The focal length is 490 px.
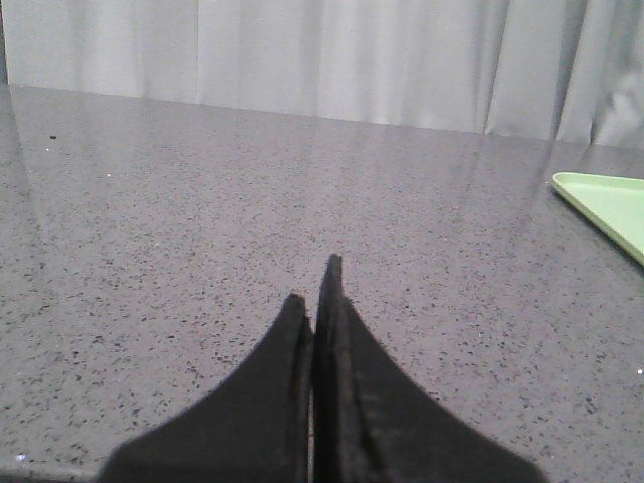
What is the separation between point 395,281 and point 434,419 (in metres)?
0.25

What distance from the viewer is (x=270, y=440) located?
0.06 meters

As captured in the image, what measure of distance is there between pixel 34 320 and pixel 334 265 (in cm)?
19.2

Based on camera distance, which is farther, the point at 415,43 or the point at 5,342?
the point at 415,43

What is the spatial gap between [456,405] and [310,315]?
0.09 m

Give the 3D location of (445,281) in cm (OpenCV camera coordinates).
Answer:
(8.0, 4.1, 32.4)

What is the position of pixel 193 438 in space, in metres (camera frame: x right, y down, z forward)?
(-0.016, 0.027, 0.061)

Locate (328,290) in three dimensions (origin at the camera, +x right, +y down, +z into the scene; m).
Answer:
(0.001, 0.017, 0.121)

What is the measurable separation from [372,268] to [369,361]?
9.75 inches

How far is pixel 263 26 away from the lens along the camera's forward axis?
2.314 ft

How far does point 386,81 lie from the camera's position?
73.3 centimetres

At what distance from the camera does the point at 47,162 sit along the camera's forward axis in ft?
1.51

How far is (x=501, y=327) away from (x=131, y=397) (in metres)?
0.20

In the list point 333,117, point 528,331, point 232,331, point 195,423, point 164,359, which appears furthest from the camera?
point 333,117

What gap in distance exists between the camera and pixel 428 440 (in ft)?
0.21

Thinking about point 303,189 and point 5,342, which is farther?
point 303,189

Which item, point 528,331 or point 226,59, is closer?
point 528,331

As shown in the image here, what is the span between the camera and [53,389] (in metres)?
0.21

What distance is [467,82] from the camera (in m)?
0.73

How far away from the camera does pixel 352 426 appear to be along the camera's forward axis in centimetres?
7.0

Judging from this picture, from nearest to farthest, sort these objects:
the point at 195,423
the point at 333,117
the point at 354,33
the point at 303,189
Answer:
1. the point at 195,423
2. the point at 303,189
3. the point at 354,33
4. the point at 333,117

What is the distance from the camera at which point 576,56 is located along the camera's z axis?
712mm

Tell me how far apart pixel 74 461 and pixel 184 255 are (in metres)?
0.16
